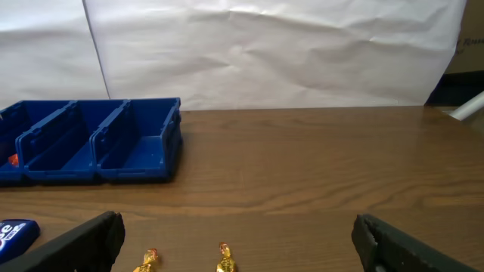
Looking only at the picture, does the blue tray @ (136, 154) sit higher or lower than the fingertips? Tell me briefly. The blue tray @ (136, 154) is higher in the picture.
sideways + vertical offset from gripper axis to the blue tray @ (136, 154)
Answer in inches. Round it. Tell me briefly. Move 8 inches to the left and 6 inches down.
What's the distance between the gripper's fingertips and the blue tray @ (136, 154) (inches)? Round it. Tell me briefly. About 15 inches from the blue tray @ (136, 154).
